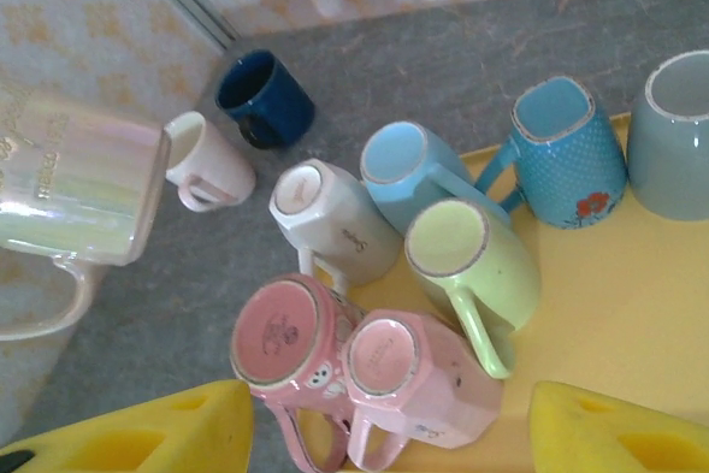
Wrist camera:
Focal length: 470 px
Prompt: Is the yellow tray at pixel (x=651, y=319)'s pixel x-coordinate greater than half the image width?
1. no
2. yes
Response: 2

Prompt: If this photo were rotated 180 degrees, would the grey mug end up right of centre?
1. no
2. yes
Response: 1

Prompt: With x increasing rightward, is the step dx from the image centre to the grey mug positive?
1. no
2. yes
Response: 2

Prompt: With col = int(2 * x / width), which index would the yellow tray at pixel (x=651, y=319) get, column 1 or column 0?
1. column 1
2. column 0
Response: 1

